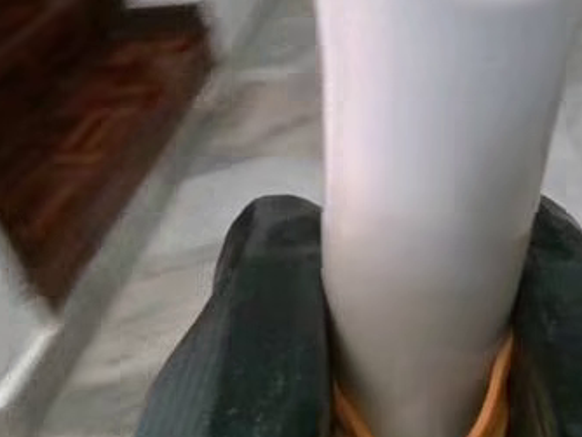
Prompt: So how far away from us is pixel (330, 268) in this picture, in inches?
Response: 2.7 inches.

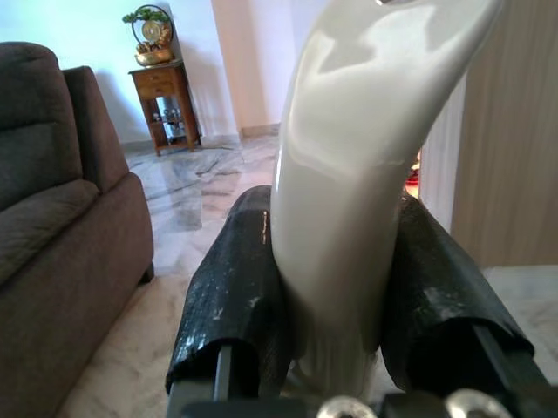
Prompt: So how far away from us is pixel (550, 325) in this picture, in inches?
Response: 38.2 inches.

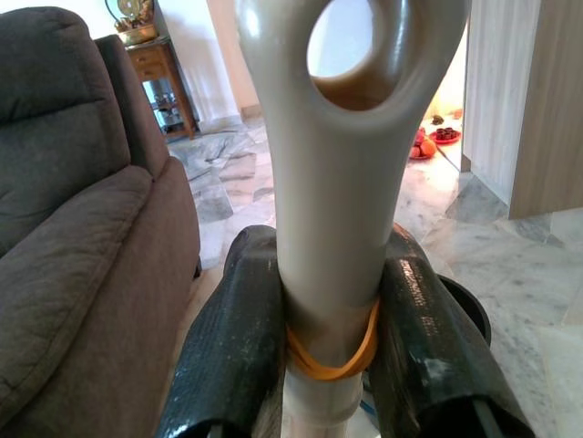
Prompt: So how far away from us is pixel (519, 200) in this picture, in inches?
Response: 50.2 inches.

